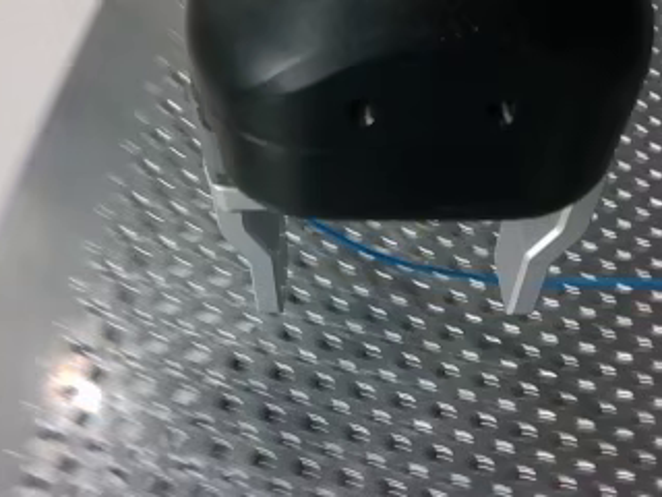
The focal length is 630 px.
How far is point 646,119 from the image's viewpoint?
39.3 cm

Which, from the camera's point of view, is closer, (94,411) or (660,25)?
(94,411)

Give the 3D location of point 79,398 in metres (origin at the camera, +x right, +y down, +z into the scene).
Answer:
(-0.115, 0.069, 0.290)

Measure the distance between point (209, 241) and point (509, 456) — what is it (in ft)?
0.602

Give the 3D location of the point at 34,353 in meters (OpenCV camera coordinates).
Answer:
(-0.138, 0.049, 0.296)

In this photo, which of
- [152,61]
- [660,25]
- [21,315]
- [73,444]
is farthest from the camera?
[660,25]

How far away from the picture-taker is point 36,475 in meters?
0.274

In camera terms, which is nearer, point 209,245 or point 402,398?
point 402,398

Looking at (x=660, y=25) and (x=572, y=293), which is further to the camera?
(x=660, y=25)

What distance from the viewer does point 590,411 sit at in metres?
0.311

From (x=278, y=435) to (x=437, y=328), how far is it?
0.097 m

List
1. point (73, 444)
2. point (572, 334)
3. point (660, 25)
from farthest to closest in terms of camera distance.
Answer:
1. point (660, 25)
2. point (572, 334)
3. point (73, 444)

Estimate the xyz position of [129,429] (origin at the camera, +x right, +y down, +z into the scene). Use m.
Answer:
(-0.091, 0.082, 0.286)

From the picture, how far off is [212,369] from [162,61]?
185 millimetres

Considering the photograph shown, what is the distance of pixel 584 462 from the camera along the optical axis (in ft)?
0.983

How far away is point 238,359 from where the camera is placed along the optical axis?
11.98 inches

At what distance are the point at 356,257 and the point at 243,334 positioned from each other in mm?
72

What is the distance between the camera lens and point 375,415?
0.983ft

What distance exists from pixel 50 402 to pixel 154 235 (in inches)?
3.67

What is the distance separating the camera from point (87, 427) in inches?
11.20

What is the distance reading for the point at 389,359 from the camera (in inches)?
12.27

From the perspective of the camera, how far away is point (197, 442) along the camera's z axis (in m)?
0.287

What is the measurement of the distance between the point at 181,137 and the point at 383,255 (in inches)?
5.09
